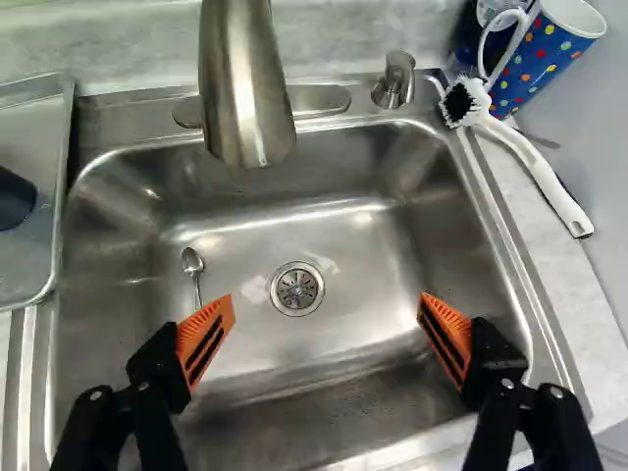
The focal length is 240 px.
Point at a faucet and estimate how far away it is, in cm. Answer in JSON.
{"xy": [240, 99], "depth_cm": 12.0}
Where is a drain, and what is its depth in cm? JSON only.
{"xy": [295, 288], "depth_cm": 48.8}
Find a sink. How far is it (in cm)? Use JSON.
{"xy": [363, 251], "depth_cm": 52.0}
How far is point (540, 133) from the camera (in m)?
0.42
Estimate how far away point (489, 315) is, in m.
0.34
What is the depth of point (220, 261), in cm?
48.3
